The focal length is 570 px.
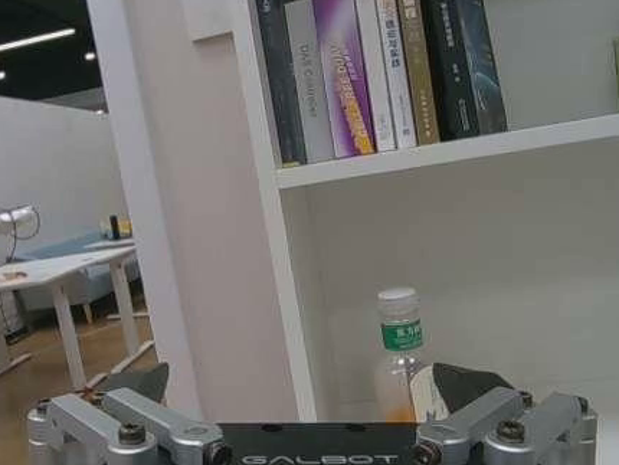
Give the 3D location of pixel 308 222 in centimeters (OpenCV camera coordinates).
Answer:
(-0.2, -1.3, 75.4)

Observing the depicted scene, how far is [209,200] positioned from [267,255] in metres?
0.113

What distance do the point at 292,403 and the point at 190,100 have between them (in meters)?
0.461

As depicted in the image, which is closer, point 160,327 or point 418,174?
point 418,174

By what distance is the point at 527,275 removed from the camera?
2.525 ft

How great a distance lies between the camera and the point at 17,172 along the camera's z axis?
510.9 centimetres

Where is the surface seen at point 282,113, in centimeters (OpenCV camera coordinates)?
(-2.8, -12.3, 58.8)

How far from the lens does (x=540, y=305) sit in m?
0.774

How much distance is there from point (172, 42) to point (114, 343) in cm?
378.5

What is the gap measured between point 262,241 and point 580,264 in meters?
0.423

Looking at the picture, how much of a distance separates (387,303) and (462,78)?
231 millimetres

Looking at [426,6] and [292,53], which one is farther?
[292,53]

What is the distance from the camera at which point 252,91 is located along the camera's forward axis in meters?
0.529

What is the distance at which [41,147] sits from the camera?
5.514 m

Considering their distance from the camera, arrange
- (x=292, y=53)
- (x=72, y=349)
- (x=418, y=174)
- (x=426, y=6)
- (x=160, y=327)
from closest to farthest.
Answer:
(x=426, y=6), (x=292, y=53), (x=418, y=174), (x=160, y=327), (x=72, y=349)

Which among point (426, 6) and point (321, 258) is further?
point (321, 258)

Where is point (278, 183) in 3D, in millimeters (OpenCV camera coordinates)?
(-30, -46, 539)

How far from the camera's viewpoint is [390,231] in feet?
2.556

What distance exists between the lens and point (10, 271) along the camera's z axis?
337.1 cm

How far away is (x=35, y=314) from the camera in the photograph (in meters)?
5.093

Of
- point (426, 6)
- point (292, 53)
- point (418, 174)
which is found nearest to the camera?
point (426, 6)

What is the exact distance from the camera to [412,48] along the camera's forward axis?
1.815ft

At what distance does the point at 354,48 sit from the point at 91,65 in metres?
6.368
